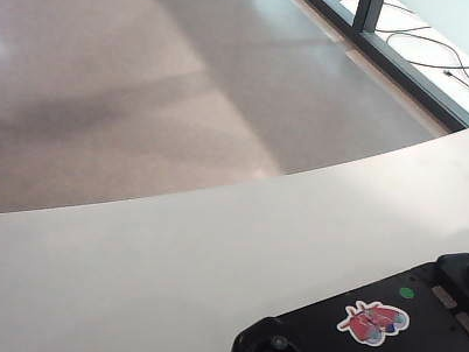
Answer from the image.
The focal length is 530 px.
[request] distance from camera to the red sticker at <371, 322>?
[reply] 351 mm
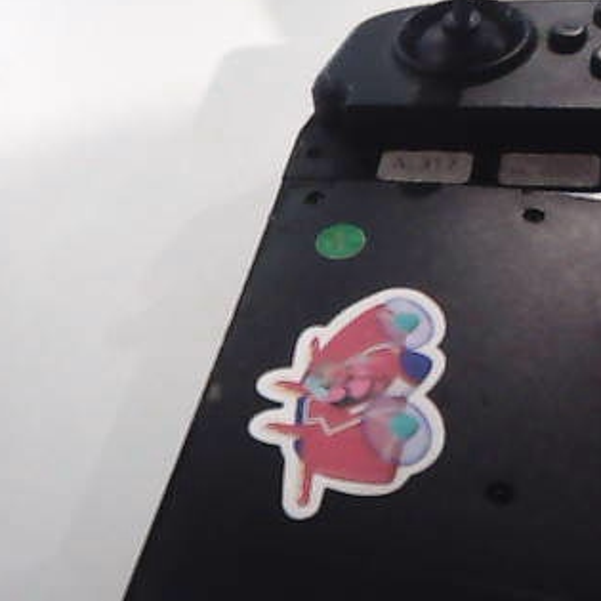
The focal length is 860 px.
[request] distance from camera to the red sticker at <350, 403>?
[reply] 152 mm
